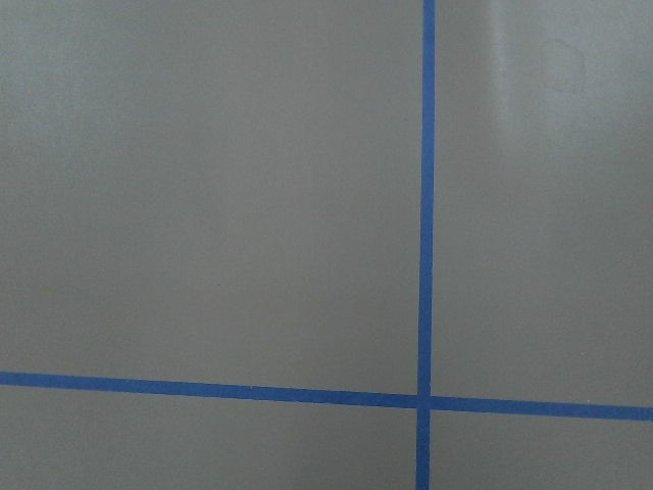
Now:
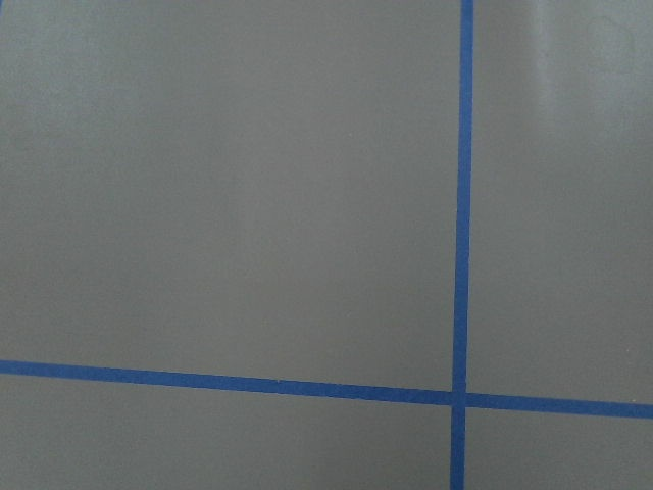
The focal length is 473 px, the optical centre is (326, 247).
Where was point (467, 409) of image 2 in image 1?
[432, 412]
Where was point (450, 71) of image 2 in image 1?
[413, 92]
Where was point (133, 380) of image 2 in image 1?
[112, 388]
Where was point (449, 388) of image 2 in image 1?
[415, 391]
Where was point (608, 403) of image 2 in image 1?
[565, 404]
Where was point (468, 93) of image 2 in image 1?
[430, 112]
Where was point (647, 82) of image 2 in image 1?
[597, 100]
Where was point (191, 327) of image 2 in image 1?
[168, 336]
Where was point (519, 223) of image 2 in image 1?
[479, 233]
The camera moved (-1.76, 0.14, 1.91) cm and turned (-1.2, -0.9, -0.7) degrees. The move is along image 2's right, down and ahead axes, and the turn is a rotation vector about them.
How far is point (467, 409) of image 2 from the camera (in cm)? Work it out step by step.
Same point in image 1: (432, 412)
Lens distortion: small
With the camera's turn undone = (432, 412) rotated by (1.2, 0.9, 0.7) degrees = (437, 403)
Parallax in x = 437 - 467 = -30 px
Pixels from centre = 437 - 326 = 111 px
Depth = (focal length * move right - pixels from centre * move ahead) / parallax = (473 * (-1.76) - 111 * 1.91) / (-30) = (-832.48 - 212.01) / (-30) = -1044.49 / (-30) = 34.8 cm
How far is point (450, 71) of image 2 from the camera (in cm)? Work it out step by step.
Same point in image 1: (413, 92)
Lens distortion: small
With the camera's turn undone = (413, 92) rotated by (1.2, 0.9, 0.7) degrees = (423, 82)
Parallax in x = 423 - 450 = -27 px
Pixels from centre = 423 - 326 = 97 px
Depth = (focal length * move right - pixels from centre * move ahead) / parallax = (473 * (-1.76) - 97 * 1.91) / (-27) = (-832.48 - 185.27) / (-27) = -1017.75 / (-27) = 37.7 cm
